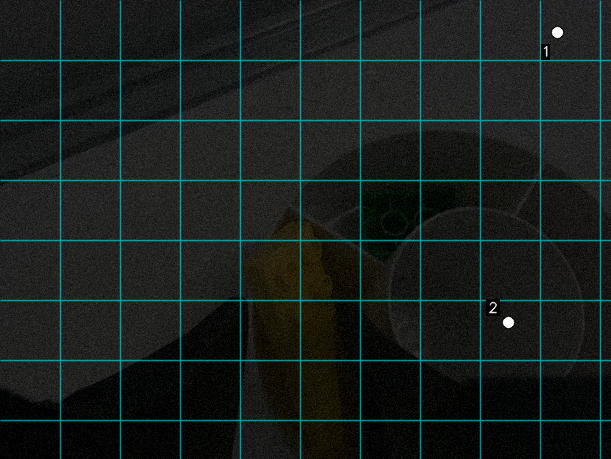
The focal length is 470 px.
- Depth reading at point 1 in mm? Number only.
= 318
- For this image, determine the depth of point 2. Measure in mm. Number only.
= 182
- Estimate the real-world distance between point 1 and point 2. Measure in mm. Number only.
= 235
